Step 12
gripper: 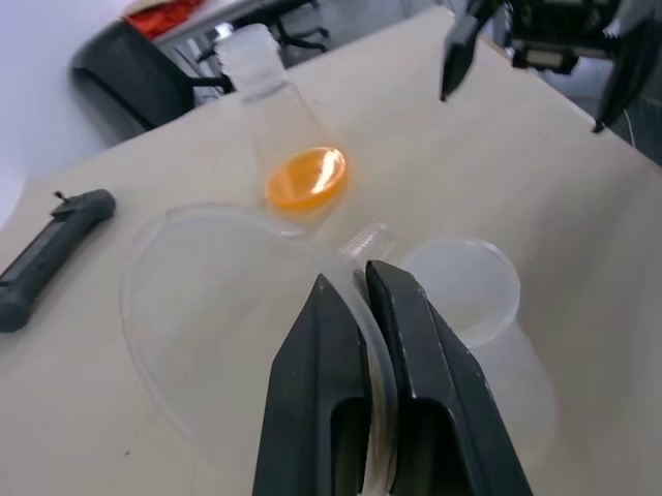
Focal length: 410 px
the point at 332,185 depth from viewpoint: 16 in
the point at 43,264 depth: 20 in
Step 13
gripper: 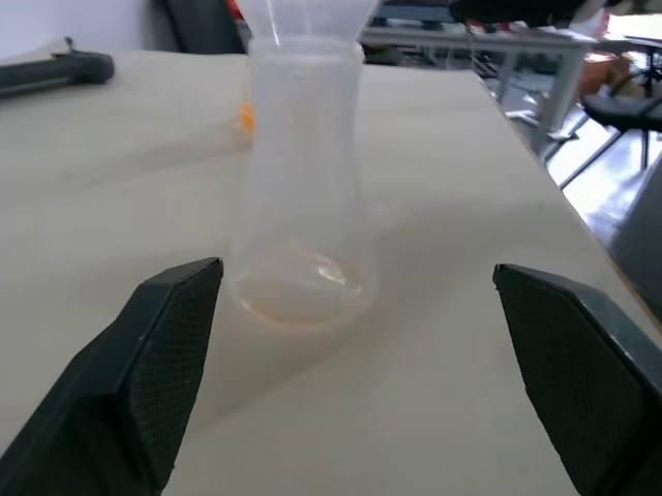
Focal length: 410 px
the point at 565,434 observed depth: 3 in
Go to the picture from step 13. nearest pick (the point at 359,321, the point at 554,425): the point at 554,425
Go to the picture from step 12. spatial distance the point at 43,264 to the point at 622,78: 24 in
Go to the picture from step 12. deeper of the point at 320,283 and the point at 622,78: the point at 622,78
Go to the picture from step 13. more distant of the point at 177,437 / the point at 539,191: the point at 539,191
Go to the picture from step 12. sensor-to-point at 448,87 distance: 10 in
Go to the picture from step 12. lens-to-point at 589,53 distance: 9 in
